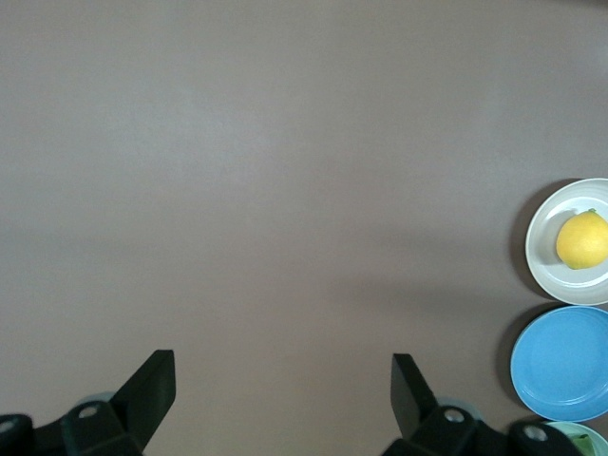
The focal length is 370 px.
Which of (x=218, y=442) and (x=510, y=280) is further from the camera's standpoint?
(x=218, y=442)

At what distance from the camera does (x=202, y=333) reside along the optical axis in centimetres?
61.8

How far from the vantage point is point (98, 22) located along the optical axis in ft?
1.821

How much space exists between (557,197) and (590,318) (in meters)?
0.209

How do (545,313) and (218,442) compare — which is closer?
(545,313)

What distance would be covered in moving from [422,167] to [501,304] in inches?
10.23

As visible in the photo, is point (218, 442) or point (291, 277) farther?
point (218, 442)

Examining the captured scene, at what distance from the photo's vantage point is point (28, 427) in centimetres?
9.8

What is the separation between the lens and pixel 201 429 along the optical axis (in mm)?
641

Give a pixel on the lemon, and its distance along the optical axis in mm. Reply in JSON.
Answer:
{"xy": [582, 238], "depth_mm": 517}

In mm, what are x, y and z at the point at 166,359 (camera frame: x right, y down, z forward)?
(-54, 49, 141)

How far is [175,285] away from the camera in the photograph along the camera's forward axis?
60.8 cm

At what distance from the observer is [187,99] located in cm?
56.7

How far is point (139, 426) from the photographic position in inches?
4.71

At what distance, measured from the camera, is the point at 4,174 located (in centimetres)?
58.9

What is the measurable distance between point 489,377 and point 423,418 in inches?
23.71

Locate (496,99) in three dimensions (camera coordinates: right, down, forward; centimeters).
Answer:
(28.8, -20.2, 55.6)

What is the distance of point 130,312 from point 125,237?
12.8 cm
